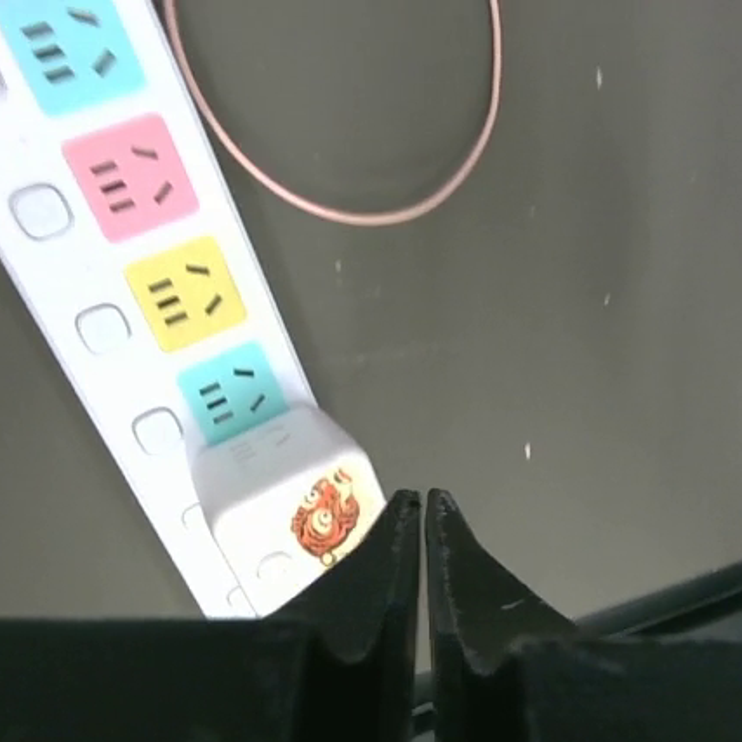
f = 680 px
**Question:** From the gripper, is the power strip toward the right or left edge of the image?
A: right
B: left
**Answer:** B: left

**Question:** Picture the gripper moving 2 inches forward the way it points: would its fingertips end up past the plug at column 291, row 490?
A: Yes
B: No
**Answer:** A: Yes

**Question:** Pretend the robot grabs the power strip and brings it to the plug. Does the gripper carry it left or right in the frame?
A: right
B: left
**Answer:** A: right

